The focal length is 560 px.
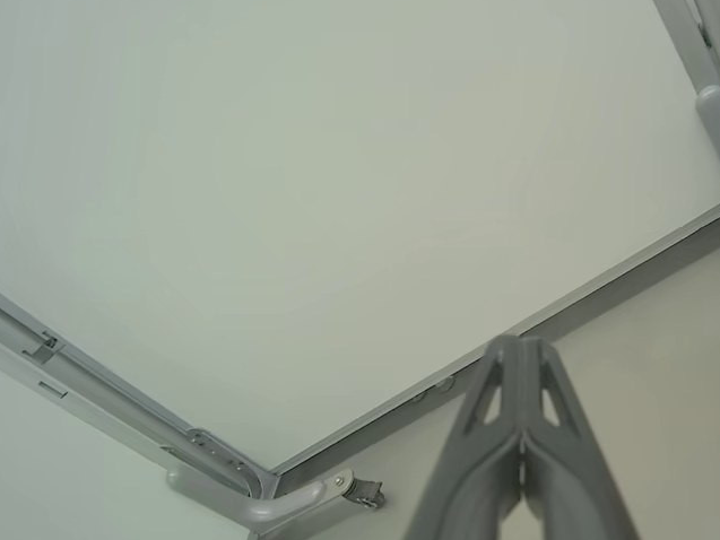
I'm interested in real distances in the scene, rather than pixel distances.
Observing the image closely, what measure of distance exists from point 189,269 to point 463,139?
0.438 meters

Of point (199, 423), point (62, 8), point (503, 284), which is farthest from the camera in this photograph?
point (199, 423)

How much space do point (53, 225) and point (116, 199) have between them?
10.4cm

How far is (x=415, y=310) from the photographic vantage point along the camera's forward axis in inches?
33.64

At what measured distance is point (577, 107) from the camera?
0.664 m

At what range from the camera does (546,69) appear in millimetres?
651

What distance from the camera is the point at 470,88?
0.679m

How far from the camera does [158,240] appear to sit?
0.859 meters

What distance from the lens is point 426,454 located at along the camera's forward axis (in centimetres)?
90.2

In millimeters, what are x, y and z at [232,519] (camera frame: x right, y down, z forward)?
(-205, 409, 953)

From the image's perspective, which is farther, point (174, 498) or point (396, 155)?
point (174, 498)

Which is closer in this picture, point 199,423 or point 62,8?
point 62,8

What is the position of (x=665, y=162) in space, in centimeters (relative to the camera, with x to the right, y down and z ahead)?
(39.8, -14.7, 67.4)

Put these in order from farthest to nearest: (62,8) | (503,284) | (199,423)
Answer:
(199,423), (503,284), (62,8)

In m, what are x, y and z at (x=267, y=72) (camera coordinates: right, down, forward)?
(-0.104, -0.232, 0.716)

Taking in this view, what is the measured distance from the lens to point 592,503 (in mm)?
64

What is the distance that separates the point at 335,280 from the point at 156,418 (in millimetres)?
415

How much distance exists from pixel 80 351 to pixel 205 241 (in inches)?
12.19

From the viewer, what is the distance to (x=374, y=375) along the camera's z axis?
36.75 inches

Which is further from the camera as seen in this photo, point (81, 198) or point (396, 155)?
point (81, 198)

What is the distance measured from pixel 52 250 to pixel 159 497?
387 millimetres

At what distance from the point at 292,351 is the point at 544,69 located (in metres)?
0.568

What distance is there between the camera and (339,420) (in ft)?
3.273
